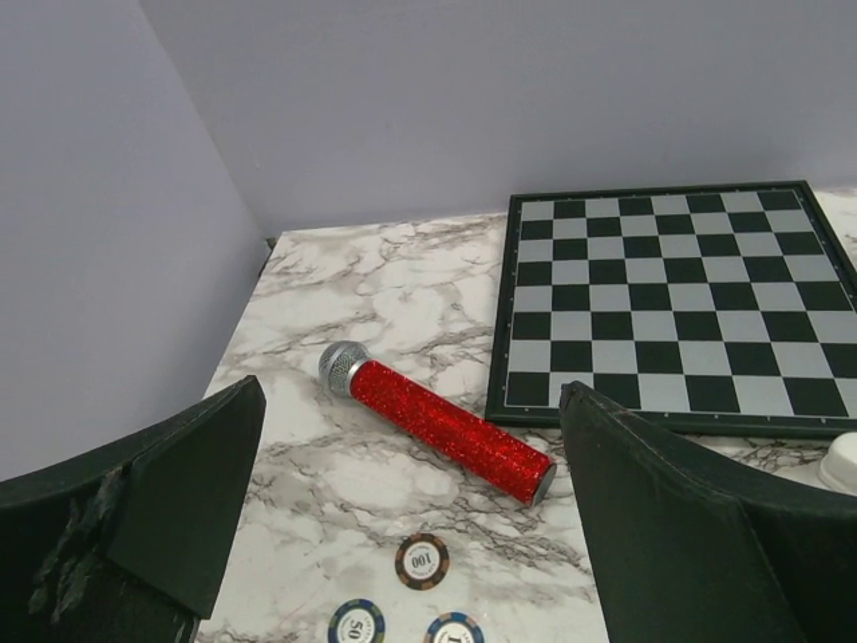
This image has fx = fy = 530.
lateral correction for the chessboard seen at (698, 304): right: 245 millimetres
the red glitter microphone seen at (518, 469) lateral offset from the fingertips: right: 69 millimetres
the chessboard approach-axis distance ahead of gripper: 234 millimetres
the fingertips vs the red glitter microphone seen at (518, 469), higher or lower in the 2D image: higher
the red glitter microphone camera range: 378 millimetres
